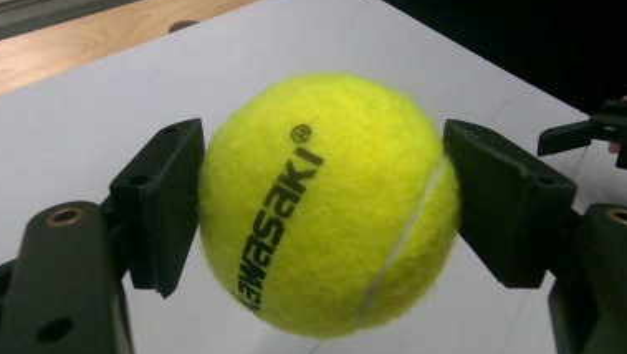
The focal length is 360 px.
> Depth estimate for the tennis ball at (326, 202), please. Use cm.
6.1 cm
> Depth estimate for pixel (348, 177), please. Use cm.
6.1 cm
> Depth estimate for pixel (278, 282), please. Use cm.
6.5 cm
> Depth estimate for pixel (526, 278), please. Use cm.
8.0 cm
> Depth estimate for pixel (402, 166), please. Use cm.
6.5 cm
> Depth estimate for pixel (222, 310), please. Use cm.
21.0 cm
